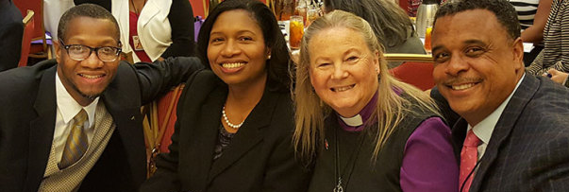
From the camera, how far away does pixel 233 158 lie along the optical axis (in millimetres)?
2085

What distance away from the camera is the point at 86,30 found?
7.05 ft

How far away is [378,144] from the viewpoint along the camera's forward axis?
69.8 inches

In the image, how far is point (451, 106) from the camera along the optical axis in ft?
5.44

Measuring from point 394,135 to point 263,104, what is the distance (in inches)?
20.9

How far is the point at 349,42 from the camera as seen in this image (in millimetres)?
1793

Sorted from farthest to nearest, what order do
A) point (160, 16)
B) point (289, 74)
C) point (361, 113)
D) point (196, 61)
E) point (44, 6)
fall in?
point (44, 6), point (160, 16), point (196, 61), point (289, 74), point (361, 113)

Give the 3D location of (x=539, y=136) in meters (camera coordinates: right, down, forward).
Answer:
(0.55, 0.09, 1.40)

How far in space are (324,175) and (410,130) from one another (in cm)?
32

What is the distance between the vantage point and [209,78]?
2315mm

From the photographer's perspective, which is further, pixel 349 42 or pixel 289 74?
pixel 289 74

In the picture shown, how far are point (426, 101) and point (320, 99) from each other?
311mm

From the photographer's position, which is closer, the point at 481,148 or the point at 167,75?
the point at 481,148

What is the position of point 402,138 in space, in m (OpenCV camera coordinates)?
(0.32, 0.12, 1.75)

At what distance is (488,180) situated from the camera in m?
1.51

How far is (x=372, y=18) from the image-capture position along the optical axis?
3.41 m

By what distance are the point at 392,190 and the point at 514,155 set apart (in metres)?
0.40

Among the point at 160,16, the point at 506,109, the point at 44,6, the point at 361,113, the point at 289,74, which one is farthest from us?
the point at 44,6

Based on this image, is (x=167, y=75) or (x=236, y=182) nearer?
(x=236, y=182)

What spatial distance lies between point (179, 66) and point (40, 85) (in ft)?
1.93

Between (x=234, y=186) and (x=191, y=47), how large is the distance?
202 cm

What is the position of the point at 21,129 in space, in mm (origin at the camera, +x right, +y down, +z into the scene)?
(-864, 108, 2124)

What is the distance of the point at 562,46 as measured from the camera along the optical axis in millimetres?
3726
